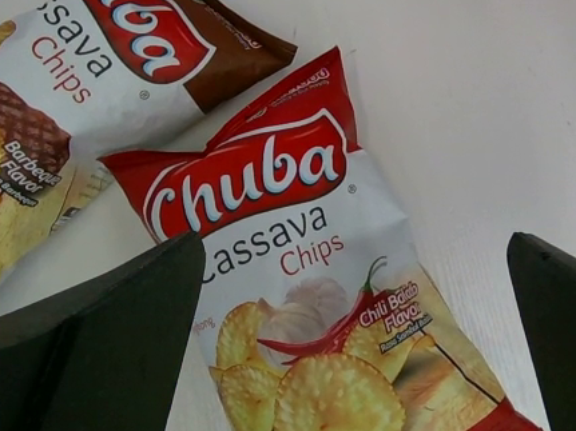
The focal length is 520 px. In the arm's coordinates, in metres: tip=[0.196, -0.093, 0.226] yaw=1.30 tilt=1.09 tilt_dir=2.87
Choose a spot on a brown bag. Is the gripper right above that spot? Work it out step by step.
Brown bag: at (44, 108)
Going straight down, the gripper lands at: (358, 274)
Gap right in the image ≈ -0.181 m
Gap up in the image ≈ 0.089 m
Image right, in the arm's axes = (cos(yaw), sin(yaw)) = (cos(1.30), sin(1.30)) = (0.267, 0.964)
Image up, in the arm's axes = (-sin(yaw), cos(yaw)) = (-0.964, 0.267)
Move = gap right * image right + gap up * image up = -0.181 * (0.267, 0.964) + 0.089 * (-0.964, 0.267) = (-0.134, -0.151) m
Goal = tip + move = (0.196, -0.093) + (-0.134, -0.151) = (0.062, -0.244) m
Length of the move = sqrt((-0.134)^2 + (-0.151)^2) = 0.202 m
Lined up (within 0.02 m)? 0.202 >= 0.02, so no
